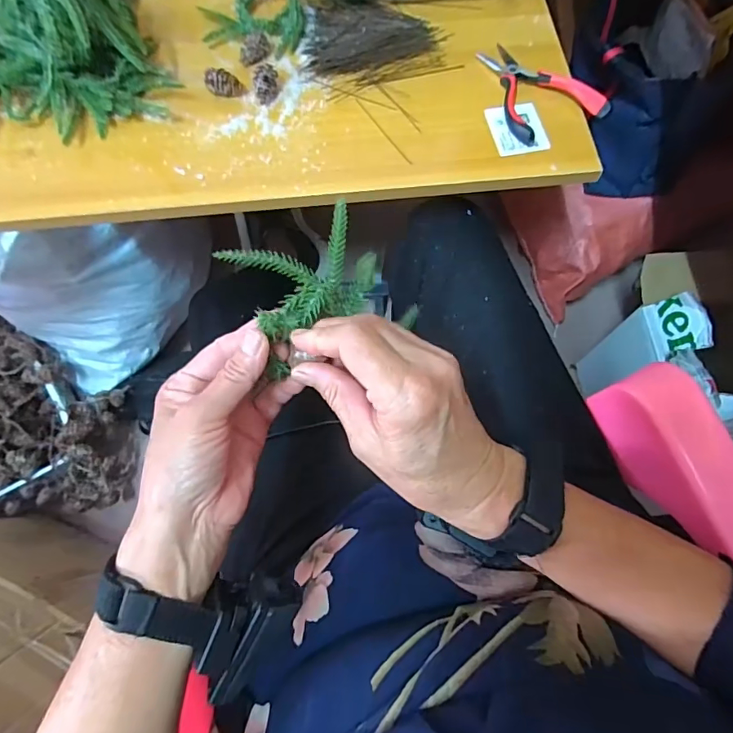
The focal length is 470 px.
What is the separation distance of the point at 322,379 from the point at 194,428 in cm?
7.2

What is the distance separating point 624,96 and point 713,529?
22.01 inches

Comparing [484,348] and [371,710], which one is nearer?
[371,710]

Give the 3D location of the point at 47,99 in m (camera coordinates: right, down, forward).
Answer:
(-0.298, -0.250, 0.440)

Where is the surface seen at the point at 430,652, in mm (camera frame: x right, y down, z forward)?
(33, 149, 245)

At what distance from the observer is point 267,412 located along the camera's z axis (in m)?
0.307

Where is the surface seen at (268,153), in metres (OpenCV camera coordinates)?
(-0.092, -0.201, 0.443)

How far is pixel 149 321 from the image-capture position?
0.783 m

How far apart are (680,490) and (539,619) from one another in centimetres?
18.3

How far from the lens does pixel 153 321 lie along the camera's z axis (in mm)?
790

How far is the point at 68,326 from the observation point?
0.729 metres

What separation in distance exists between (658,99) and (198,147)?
1.799 feet

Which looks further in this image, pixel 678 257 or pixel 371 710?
pixel 678 257

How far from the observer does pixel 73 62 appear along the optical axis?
1.405 ft

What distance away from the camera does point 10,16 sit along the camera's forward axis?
41.9 cm

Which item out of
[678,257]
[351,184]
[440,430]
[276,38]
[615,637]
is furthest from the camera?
[678,257]

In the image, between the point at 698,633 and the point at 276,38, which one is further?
the point at 276,38

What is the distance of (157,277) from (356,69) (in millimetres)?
456

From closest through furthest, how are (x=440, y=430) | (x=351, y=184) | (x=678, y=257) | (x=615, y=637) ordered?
(x=440, y=430), (x=615, y=637), (x=351, y=184), (x=678, y=257)

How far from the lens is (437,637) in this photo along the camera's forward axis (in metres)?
0.252

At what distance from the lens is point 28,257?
613 millimetres

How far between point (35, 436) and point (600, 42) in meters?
0.987

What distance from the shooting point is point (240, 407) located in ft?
0.980
